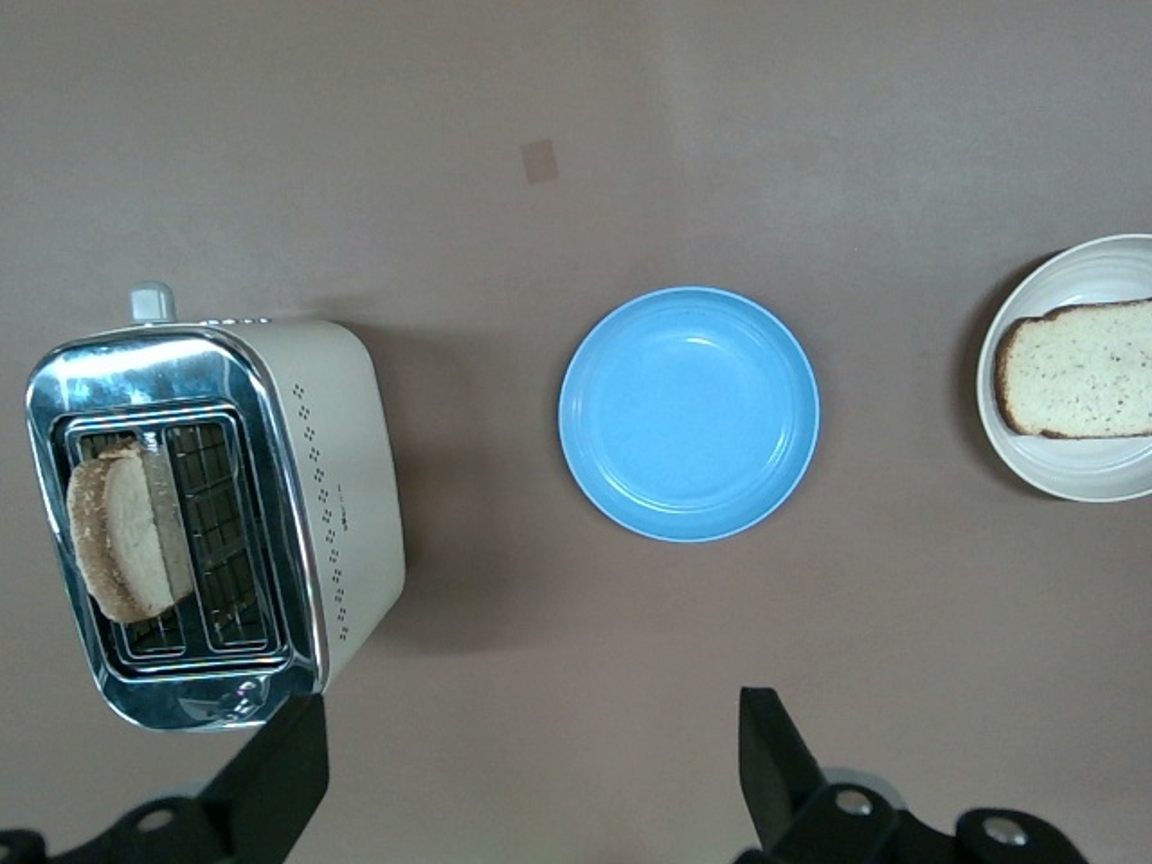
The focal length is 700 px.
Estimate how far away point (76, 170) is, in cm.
55.0
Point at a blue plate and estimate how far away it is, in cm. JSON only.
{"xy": [690, 400], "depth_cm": 54.9}
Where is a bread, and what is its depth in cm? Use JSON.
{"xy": [1073, 368], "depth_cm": 51.8}
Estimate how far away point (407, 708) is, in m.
0.623
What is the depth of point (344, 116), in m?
0.532
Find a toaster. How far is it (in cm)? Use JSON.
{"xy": [258, 413], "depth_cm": 39.1}
